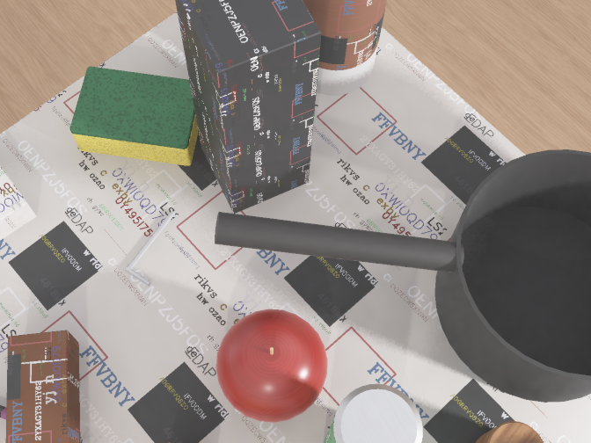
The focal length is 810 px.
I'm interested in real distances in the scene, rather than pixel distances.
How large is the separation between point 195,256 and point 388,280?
0.16m

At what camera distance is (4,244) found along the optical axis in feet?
2.16

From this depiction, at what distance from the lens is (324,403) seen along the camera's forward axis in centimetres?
61.6

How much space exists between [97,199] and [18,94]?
3.313 feet

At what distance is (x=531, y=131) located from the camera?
1.58 metres

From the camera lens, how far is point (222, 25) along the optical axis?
0.49 metres

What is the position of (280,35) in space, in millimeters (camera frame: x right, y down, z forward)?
(-9, -112, 490)

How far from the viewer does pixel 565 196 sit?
2.147 feet

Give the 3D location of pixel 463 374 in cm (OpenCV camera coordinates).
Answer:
(12.9, 11.8, 62.7)

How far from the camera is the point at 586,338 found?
2.088ft

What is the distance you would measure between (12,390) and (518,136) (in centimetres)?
121.6

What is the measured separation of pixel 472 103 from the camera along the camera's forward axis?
5.253 feet

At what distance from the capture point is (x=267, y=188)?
65.9cm

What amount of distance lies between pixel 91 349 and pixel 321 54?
11.79 inches

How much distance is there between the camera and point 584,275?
0.66 meters

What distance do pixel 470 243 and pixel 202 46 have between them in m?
0.29

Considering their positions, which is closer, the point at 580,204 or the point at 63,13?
the point at 580,204

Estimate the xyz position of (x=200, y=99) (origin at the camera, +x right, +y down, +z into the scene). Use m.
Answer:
(-0.068, -0.088, 0.584)

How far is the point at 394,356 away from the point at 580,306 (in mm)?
154
